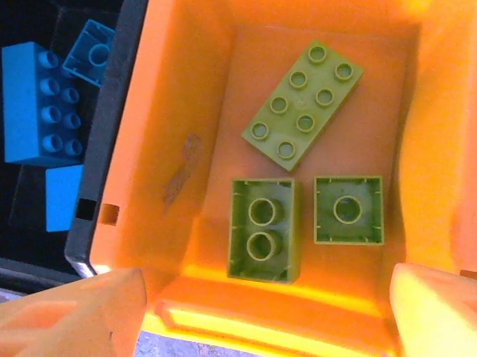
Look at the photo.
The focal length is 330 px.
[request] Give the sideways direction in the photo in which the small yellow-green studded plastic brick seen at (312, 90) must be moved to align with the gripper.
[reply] left
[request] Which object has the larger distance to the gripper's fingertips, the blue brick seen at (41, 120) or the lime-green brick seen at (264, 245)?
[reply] blue brick
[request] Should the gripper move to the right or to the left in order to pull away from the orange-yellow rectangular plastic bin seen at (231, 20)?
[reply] right
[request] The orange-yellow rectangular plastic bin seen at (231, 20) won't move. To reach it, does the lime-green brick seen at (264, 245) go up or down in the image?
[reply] up
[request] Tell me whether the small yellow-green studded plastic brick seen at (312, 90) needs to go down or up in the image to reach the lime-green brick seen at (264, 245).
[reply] down
